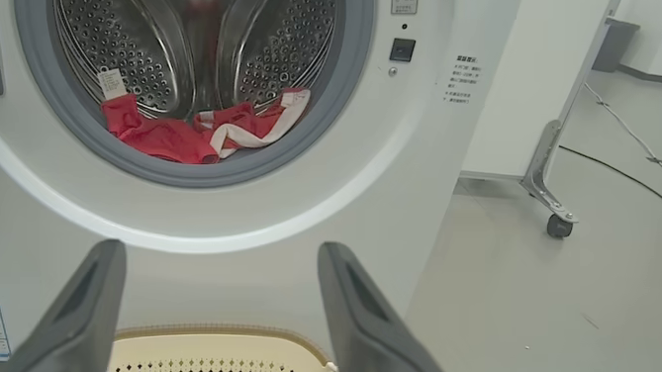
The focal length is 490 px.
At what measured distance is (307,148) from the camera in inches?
19.82

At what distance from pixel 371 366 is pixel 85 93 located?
1.535ft

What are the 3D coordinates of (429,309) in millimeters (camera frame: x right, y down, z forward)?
(169, 217, 880)

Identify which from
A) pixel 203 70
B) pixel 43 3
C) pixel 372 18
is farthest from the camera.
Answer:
pixel 203 70

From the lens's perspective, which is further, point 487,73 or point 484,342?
point 484,342

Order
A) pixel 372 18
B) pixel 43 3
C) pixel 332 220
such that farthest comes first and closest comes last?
pixel 332 220
pixel 372 18
pixel 43 3

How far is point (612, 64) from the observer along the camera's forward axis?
3.11 meters

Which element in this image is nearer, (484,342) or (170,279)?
(170,279)

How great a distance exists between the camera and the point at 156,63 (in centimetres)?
71.6

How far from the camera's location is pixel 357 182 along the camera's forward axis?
52.4cm

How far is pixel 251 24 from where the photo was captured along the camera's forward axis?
2.403 ft

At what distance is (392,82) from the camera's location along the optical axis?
0.49m

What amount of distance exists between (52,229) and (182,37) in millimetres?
387

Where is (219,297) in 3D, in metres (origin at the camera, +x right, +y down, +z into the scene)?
(-0.128, 0.131, 0.546)

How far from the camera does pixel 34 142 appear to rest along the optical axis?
16.89 inches

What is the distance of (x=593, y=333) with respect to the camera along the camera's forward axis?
921 millimetres

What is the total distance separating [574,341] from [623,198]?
30.83 inches

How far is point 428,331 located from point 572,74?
0.70 m

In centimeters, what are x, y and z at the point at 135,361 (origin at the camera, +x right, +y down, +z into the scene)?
(-21.3, 19.6, 49.5)

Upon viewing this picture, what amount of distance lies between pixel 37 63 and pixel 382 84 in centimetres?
32.3

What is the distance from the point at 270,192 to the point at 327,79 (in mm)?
130

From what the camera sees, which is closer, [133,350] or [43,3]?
[43,3]

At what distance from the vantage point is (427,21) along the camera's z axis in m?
0.47
